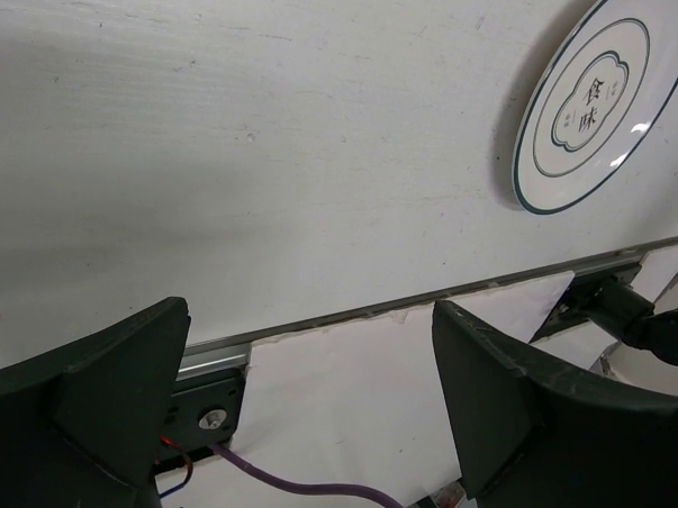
[request] Which of the surface at 47,92 or the surface at 229,89 is the shorter distance from the camera?
[reply] The surface at 47,92, by the look of it.
[request] Give me the direct distance from the surface at 47,92 to the surface at 56,136. (Unit: cm)
[reply] Straight line: 1.6 cm.
[request] Nearer to camera: the surface at 132,148, or the surface at 523,306?
[reply] Closer: the surface at 132,148
[request] Find out if the surface at 480,423 is farther than 6 cm from the camera
Answer yes or no.
[reply] Yes
[request] Depth estimate for the surface at 56,136, please. (Unit: cm)
[reply] The depth is 16.4 cm.
[request] the depth at the surface at 378,262 (cm)?
[reply] 31.8 cm, roughly.
